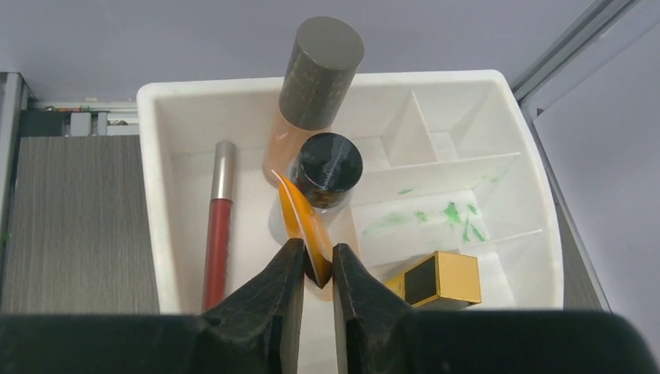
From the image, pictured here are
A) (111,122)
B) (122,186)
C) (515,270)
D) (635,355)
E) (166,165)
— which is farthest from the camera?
(111,122)

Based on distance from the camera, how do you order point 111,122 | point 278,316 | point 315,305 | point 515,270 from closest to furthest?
point 278,316
point 315,305
point 515,270
point 111,122

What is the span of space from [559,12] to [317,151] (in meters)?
0.530

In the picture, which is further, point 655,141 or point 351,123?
point 655,141

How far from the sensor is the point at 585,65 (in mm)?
575

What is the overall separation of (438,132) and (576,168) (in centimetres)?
41.0

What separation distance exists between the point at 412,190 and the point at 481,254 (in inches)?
2.65

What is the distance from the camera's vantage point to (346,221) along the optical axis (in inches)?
8.41

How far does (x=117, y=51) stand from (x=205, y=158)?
0.996 feet

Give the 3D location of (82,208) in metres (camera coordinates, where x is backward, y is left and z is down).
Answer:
(-0.417, 0.269, 0.023)

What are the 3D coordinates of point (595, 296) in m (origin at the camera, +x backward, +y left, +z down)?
(-0.539, -0.369, 0.152)

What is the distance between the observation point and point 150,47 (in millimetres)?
464

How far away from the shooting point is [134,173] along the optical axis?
44.8 centimetres

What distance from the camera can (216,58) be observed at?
49.9 cm

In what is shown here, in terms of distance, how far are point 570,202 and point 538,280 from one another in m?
0.426

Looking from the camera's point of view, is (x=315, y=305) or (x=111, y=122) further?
(x=111, y=122)

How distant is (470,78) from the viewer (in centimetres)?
26.2

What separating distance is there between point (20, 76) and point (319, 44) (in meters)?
0.478

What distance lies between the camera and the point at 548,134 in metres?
0.642

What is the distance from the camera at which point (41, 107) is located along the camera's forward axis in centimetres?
49.6

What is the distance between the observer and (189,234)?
22.9 cm

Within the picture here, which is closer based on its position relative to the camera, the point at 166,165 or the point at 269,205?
the point at 166,165

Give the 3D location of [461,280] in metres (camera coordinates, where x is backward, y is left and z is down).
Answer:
(-0.183, -0.062, 0.044)
